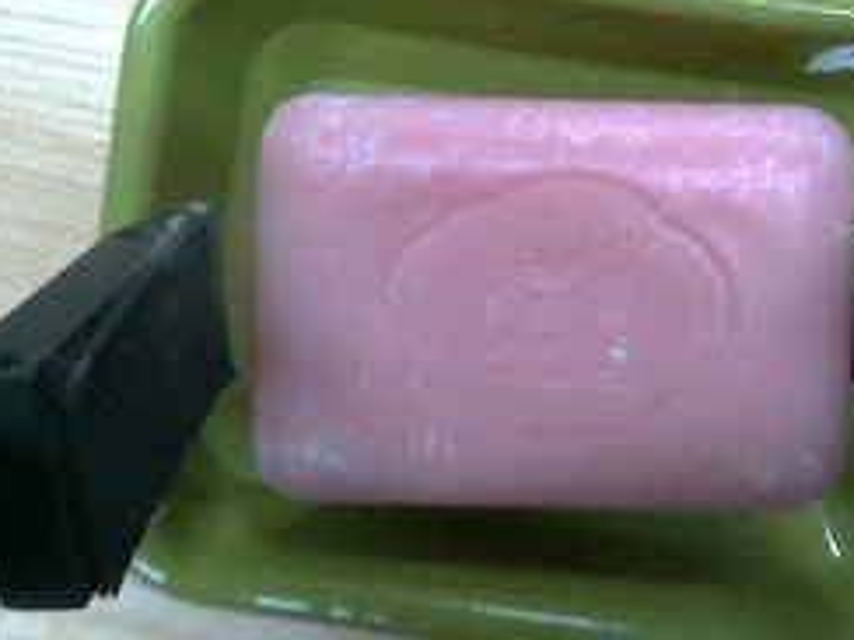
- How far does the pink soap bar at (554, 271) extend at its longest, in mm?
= 61
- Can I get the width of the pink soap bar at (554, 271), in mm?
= 41
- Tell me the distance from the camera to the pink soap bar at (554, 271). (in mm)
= 75
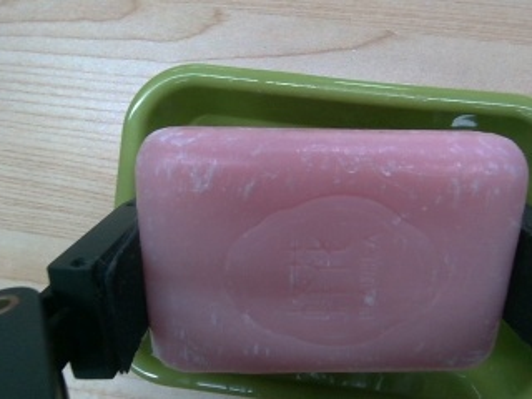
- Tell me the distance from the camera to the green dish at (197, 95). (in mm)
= 100
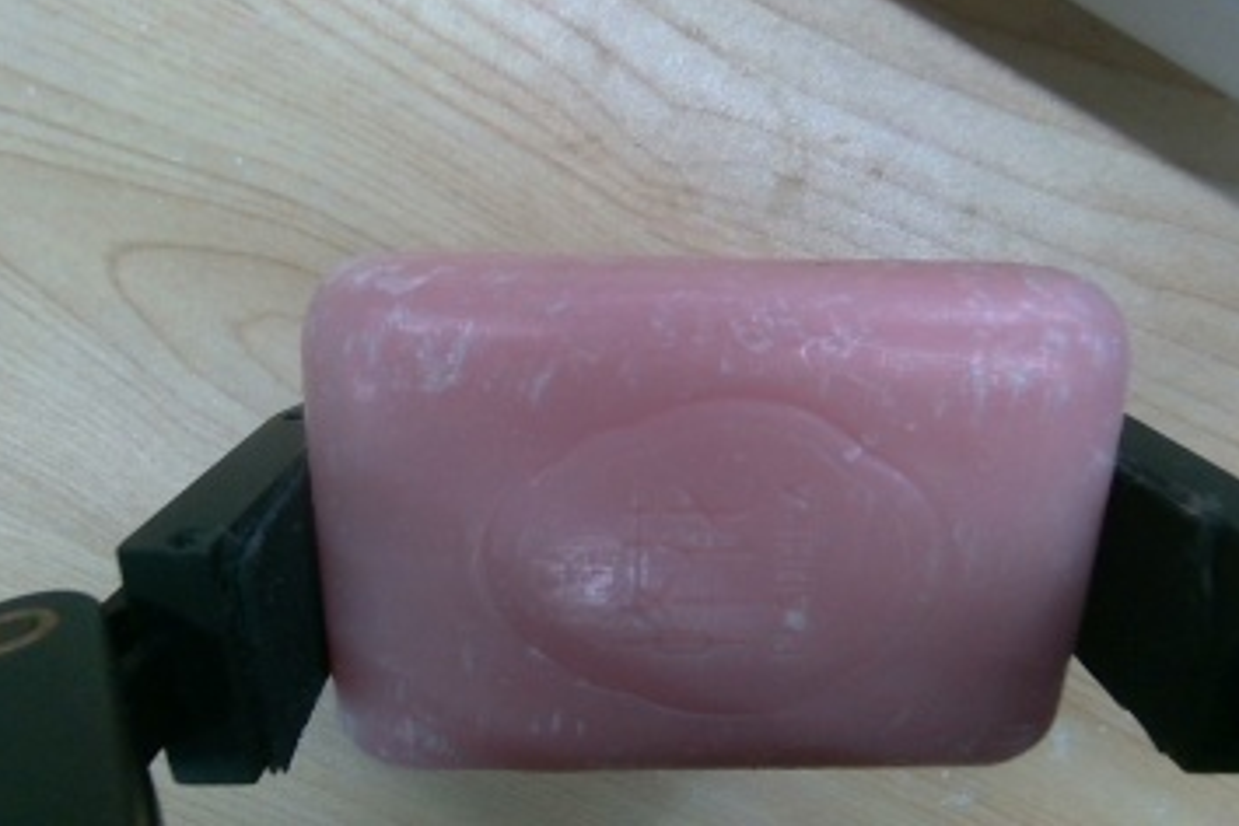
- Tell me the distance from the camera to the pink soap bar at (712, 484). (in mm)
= 69
